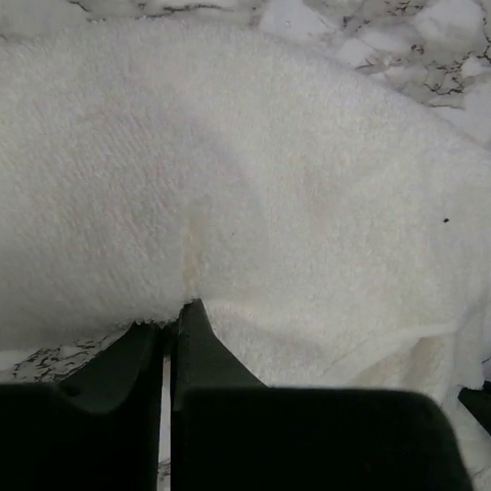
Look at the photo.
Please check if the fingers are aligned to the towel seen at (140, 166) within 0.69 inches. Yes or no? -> No.
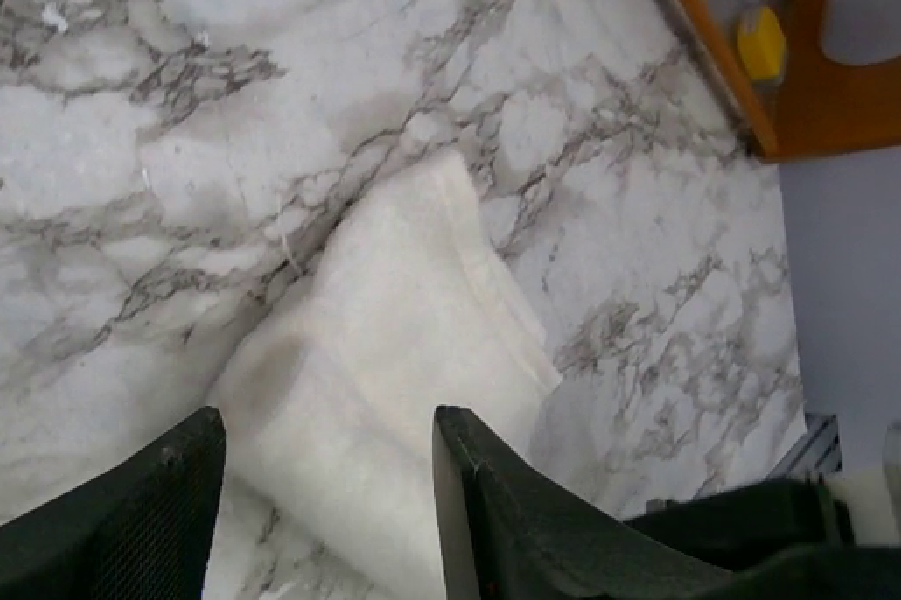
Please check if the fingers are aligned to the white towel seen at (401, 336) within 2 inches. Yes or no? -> No.
